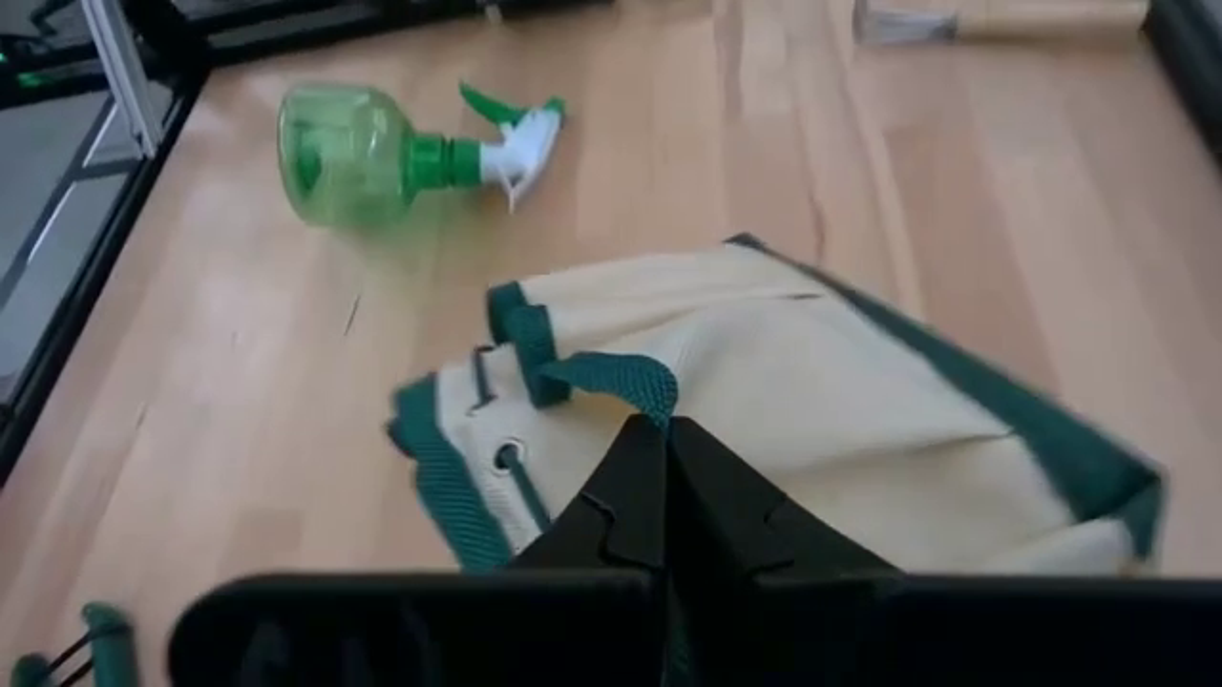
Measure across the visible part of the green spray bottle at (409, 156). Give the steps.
Real span ≈ 16.4 cm
Edges: (279, 156), (548, 156)
Span in pixels = 548 - 279 = 269 px
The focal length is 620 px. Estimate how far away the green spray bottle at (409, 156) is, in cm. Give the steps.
Depth = focal length · real span / span in pixels = 620 · 16.4 / 269 = 37.8 cm
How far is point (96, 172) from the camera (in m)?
0.539
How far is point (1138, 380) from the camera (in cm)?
27.4
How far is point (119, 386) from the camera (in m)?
0.417
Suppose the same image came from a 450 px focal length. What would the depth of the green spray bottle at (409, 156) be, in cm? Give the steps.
Depth = focal length · real span / span in pixels = 450 · 16.4 / 269 = 27.4 cm
